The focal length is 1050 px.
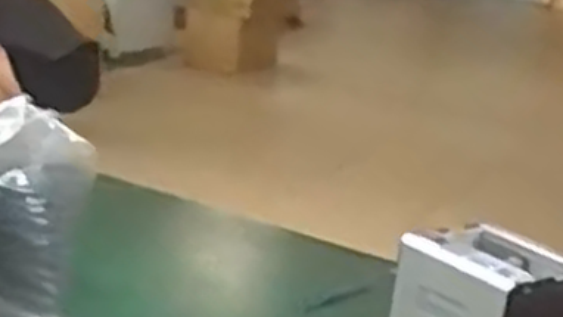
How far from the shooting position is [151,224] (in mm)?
1367

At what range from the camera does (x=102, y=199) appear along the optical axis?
1.338 metres

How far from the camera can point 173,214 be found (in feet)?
4.734

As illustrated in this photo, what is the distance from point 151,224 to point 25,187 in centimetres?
34.7

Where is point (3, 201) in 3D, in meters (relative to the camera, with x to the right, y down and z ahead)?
(-0.274, 0.042, 1.043)

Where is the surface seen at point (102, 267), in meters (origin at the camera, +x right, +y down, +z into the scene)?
(-0.203, 0.124, 1.195)

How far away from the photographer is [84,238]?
1220mm

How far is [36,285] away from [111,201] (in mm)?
325

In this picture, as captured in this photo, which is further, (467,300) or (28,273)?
(28,273)

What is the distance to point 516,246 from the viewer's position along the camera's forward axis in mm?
959

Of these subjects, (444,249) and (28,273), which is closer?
(444,249)

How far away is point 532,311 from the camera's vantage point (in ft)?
2.796

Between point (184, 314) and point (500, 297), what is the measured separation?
0.485 metres

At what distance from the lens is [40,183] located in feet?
3.445

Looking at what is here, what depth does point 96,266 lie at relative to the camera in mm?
1190

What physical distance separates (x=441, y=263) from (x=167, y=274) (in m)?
0.474

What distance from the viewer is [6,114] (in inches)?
41.04

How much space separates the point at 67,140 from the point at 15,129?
59mm

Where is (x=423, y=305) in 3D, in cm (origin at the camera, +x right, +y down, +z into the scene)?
(12.4, 12.8, 91.2)

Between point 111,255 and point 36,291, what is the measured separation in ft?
0.627
